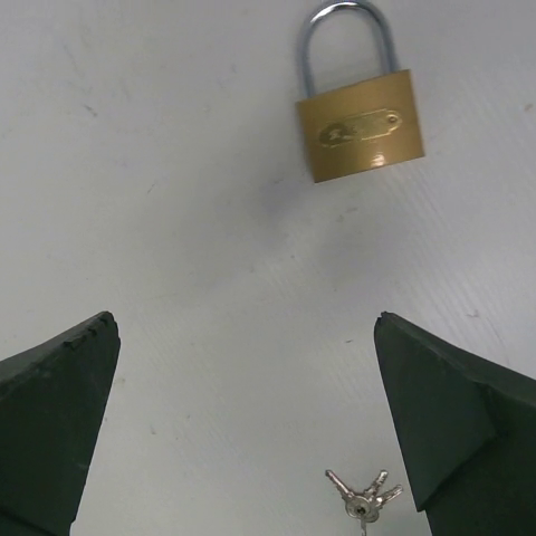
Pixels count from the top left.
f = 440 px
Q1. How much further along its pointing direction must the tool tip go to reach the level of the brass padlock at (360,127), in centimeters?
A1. 14.4 cm from the fingertips.

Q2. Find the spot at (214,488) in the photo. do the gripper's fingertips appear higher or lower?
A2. In the photo, the gripper's fingertips appear higher than the spot at (214,488).

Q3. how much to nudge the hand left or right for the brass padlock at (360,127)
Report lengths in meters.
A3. For the brass padlock at (360,127): 0.064 m right.

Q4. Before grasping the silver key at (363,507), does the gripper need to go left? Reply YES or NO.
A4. NO

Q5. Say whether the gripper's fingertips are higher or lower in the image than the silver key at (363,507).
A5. In the image, the gripper's fingertips appear higher than the silver key at (363,507).

